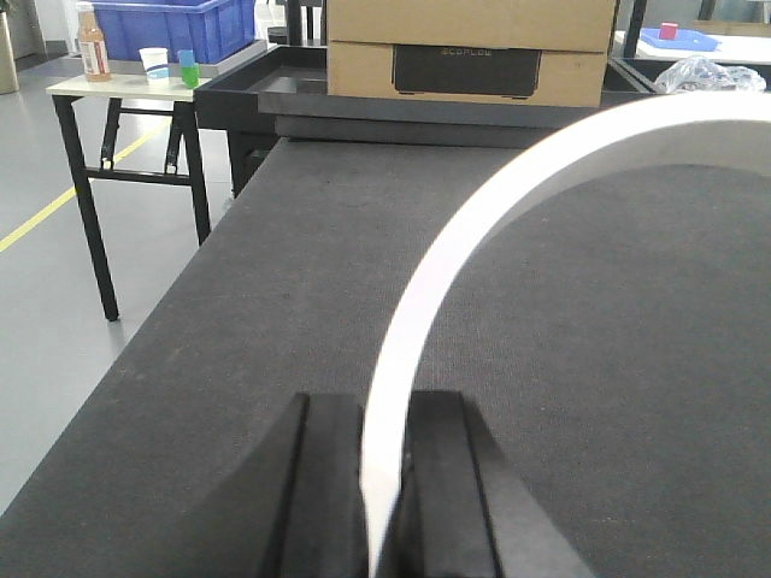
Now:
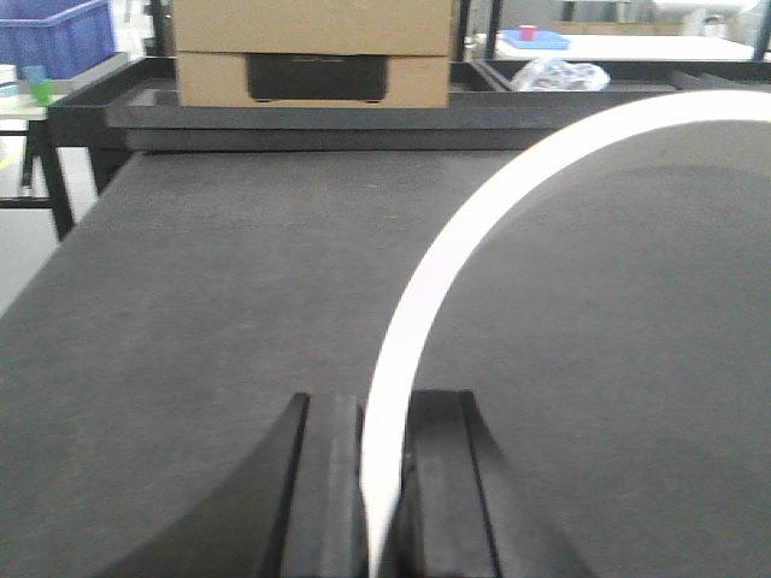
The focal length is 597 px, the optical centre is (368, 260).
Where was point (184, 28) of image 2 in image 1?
[336, 17]
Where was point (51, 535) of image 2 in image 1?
hidden
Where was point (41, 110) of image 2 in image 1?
[190, 92]
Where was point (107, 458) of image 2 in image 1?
hidden
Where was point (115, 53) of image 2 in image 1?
[254, 41]
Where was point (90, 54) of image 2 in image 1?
[233, 41]
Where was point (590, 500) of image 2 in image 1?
out of view
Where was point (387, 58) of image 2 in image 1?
[539, 53]
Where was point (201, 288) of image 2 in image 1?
[356, 277]
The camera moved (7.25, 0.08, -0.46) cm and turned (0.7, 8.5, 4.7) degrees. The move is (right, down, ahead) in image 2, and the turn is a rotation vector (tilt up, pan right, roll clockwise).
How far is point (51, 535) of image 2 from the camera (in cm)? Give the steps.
In image 1: hidden, so can't triangulate
Depth by eye ≈ 38.6 cm
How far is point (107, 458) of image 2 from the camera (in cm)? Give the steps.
In image 1: hidden, so can't triangulate
Depth by eye ≈ 44.2 cm
